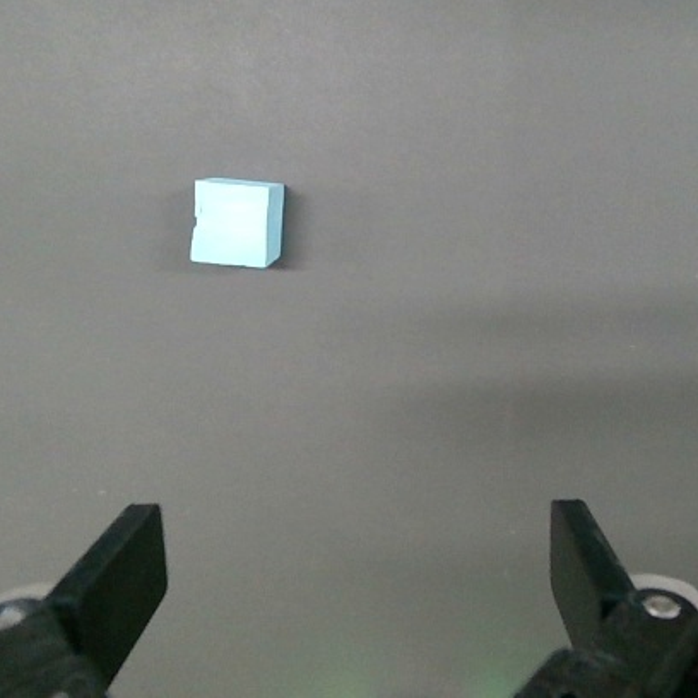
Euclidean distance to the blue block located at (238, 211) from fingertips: 0.376 m
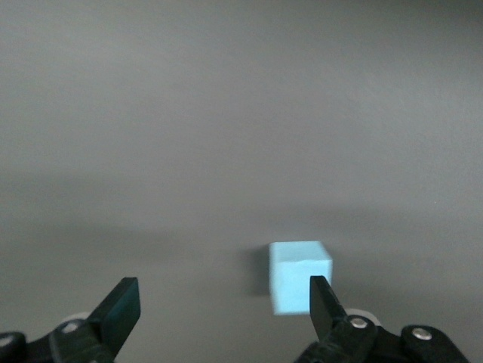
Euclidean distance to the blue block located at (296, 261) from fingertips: 0.161 m
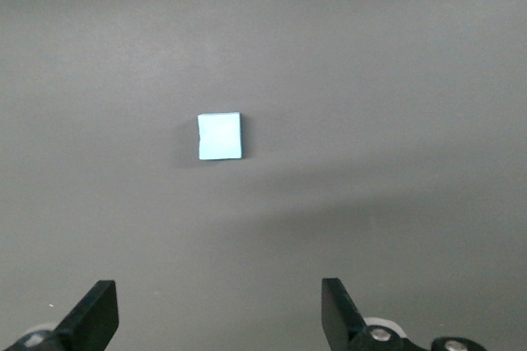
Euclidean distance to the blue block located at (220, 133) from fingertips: 0.344 m
